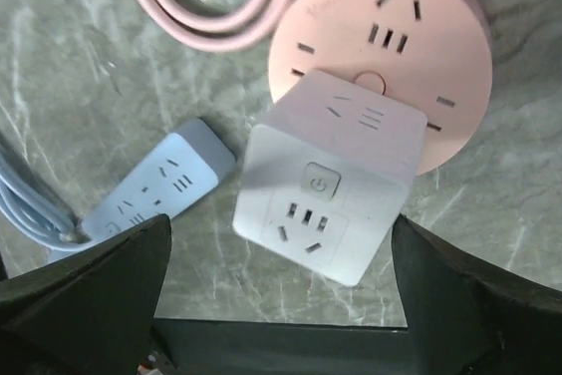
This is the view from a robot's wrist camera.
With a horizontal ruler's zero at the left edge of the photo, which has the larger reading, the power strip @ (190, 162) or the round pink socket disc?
The round pink socket disc.

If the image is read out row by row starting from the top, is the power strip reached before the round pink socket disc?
No.

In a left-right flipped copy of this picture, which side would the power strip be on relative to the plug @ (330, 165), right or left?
Right.

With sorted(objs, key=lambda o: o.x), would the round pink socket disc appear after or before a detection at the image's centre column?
After.

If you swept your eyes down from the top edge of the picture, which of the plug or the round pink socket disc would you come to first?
The round pink socket disc.

